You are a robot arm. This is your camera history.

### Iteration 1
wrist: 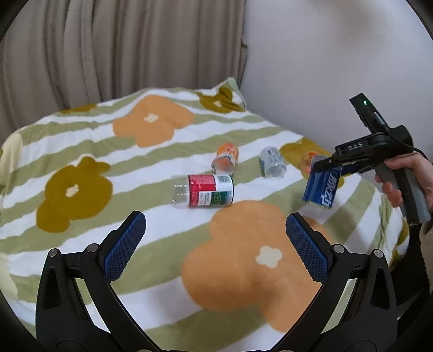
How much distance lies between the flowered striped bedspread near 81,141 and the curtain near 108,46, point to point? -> 0.492 meters
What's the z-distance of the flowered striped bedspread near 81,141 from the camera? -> 0.414 meters
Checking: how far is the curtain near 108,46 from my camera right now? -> 0.496 meters

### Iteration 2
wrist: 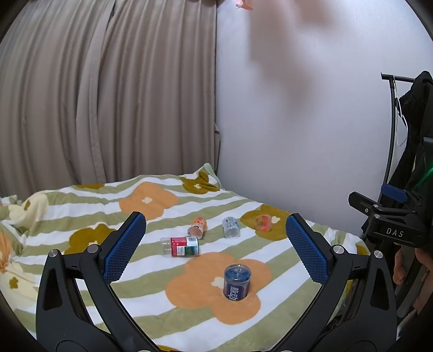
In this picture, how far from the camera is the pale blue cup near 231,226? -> 0.607 meters
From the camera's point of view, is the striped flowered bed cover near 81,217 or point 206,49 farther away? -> point 206,49
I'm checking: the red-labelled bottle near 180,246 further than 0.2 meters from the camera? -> yes
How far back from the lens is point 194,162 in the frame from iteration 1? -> 0.454 meters
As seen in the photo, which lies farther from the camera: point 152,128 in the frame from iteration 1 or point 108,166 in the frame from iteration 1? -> point 152,128 in the frame from iteration 1
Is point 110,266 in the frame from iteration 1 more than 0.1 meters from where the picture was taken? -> no
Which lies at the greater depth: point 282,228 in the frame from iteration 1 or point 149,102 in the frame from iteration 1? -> point 149,102 in the frame from iteration 1
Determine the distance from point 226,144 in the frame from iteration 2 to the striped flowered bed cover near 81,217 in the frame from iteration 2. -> 1.021 meters
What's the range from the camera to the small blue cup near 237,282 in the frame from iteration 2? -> 0.296 meters
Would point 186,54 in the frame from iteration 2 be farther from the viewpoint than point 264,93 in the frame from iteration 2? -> yes
